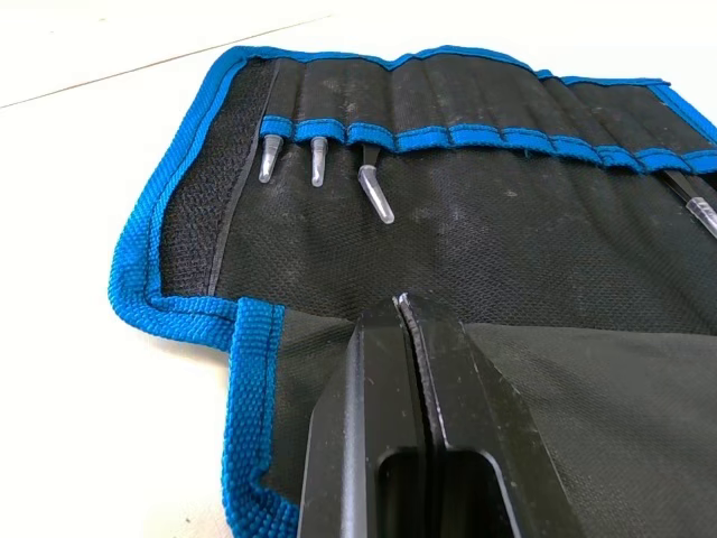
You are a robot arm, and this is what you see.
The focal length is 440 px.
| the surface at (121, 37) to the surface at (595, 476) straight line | 252 mm |
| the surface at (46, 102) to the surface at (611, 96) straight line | 237 mm |
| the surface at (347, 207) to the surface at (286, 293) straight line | 36 mm |
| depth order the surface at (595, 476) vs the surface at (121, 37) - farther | The surface at (121, 37) |
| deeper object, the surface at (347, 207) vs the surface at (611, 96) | The surface at (611, 96) |
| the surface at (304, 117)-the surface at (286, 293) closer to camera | The surface at (286, 293) |
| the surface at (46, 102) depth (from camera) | 163 mm |
